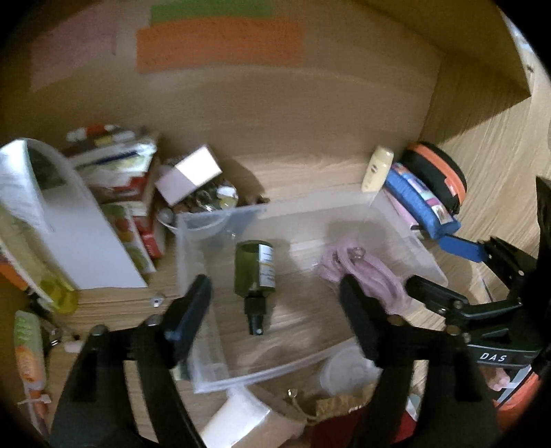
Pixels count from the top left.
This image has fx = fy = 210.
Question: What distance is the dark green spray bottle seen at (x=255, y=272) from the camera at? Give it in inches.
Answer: 7.6

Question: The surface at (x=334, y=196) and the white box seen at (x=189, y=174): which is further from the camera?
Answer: surface at (x=334, y=196)

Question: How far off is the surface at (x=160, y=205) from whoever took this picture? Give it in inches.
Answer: 8.7

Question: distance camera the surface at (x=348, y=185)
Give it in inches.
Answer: 15.8

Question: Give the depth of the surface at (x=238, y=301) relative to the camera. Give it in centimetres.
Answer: 21.7

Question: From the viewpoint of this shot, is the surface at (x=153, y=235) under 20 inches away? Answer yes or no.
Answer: yes

